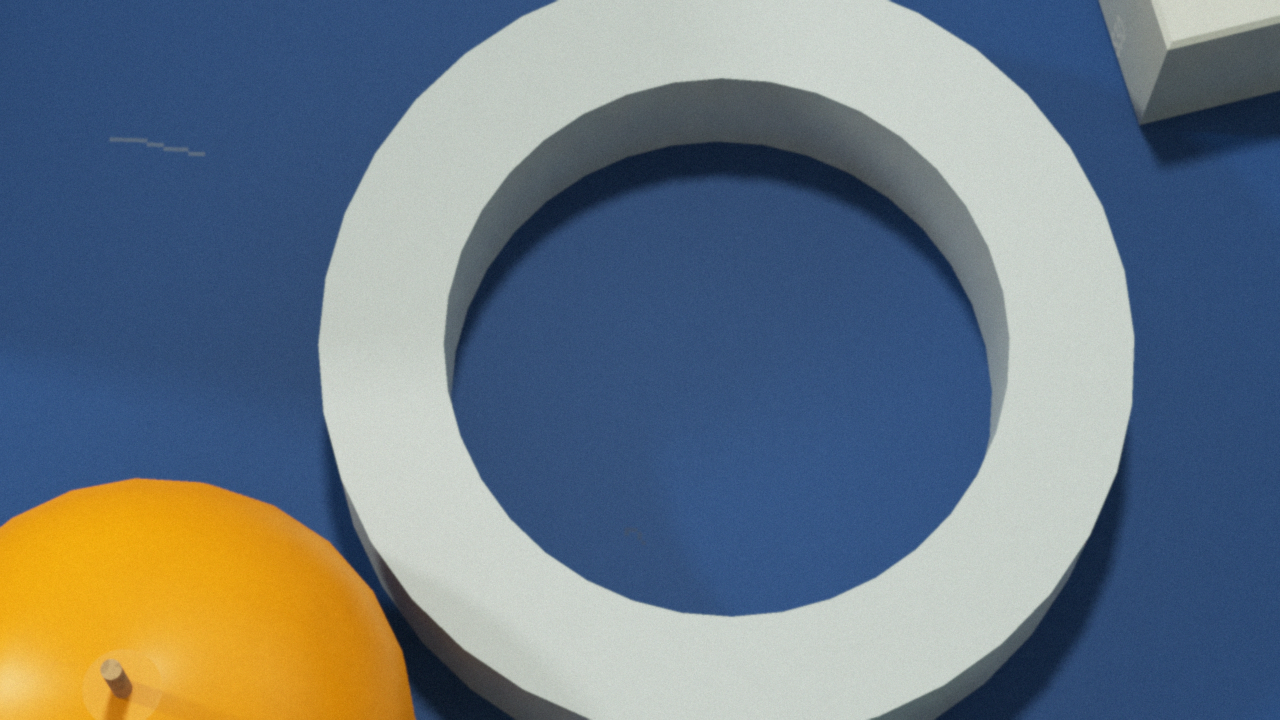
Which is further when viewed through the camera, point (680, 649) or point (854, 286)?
point (854, 286)

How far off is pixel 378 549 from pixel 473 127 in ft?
0.199

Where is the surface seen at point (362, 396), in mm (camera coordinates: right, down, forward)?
(-37, 5, 481)

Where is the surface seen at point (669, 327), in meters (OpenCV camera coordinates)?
(0.004, -0.005, 0.509)

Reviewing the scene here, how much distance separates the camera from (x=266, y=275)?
0.511m

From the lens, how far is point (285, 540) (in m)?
0.449

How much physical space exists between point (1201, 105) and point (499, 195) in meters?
0.104

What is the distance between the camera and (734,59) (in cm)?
49.6

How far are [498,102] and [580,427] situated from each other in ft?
0.155

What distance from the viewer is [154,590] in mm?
435

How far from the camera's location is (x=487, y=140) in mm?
492

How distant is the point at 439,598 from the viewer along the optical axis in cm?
47.2

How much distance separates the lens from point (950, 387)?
0.507 meters

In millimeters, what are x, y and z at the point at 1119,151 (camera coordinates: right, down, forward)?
(69, -30, 518)

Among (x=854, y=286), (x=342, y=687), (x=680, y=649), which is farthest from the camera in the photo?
(x=854, y=286)

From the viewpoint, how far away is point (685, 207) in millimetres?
515

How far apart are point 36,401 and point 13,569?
0.068 metres

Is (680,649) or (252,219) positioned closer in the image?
(680,649)

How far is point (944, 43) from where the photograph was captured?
0.497 metres

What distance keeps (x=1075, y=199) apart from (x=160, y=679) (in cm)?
14.4

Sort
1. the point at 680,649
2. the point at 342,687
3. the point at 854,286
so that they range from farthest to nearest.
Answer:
1. the point at 854,286
2. the point at 680,649
3. the point at 342,687
